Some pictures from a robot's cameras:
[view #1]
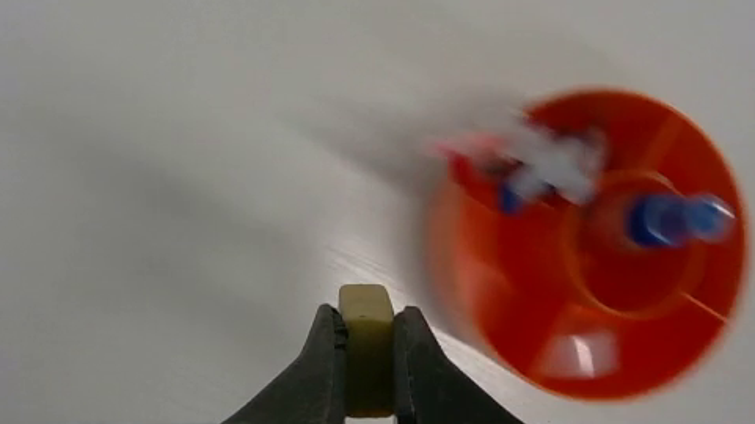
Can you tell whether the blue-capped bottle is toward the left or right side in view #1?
right
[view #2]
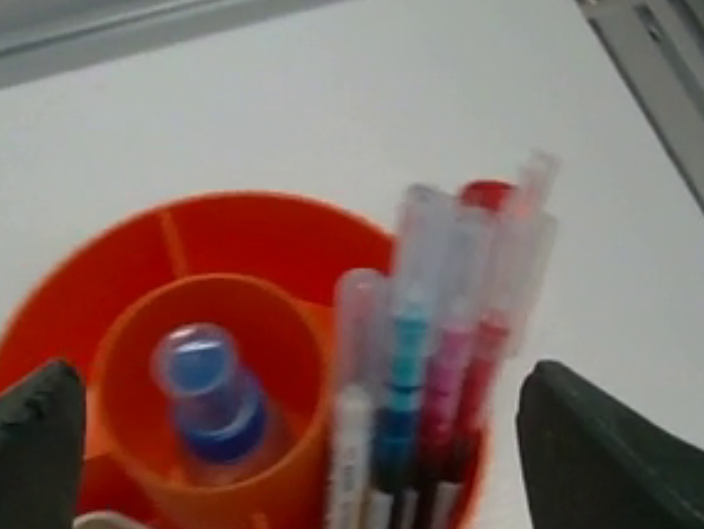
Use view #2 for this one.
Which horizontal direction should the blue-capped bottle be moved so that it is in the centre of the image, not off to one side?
right
